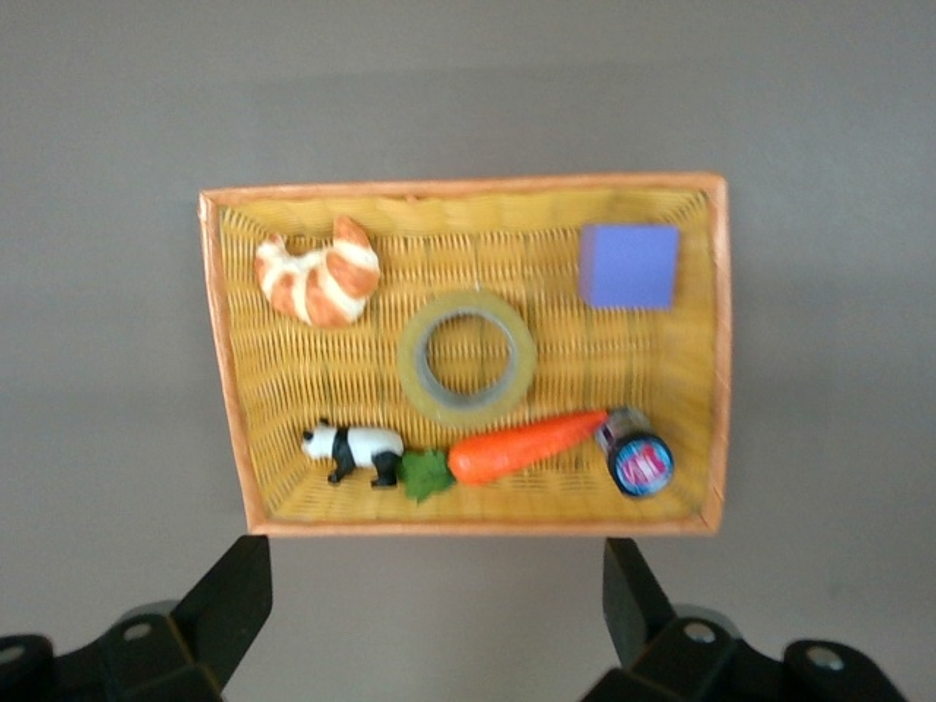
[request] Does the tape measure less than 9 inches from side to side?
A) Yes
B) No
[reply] A
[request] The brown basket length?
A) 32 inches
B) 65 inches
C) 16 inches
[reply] C
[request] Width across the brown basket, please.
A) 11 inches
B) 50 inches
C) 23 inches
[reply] A
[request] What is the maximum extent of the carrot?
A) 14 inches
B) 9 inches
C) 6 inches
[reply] C
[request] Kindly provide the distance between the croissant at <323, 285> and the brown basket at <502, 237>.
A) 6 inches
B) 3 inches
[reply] A
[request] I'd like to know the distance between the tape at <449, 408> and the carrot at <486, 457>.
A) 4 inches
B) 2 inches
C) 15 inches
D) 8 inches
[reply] B
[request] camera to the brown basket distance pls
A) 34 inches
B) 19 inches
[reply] B
